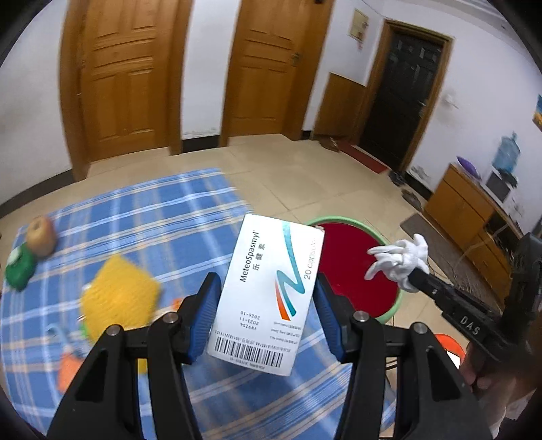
Straight-line distance, the blue checked counter at [152, 216] to the white medicine box at [269, 290] (cm)? 29
How much distance lies between point [397, 115] and point [414, 182], point to point (cm)? 89
Which has the lower depth value, the blue checked counter at [152, 216] or the white medicine box at [269, 290]? white medicine box
Is the camera more than 100 cm away from point [414, 182]? yep
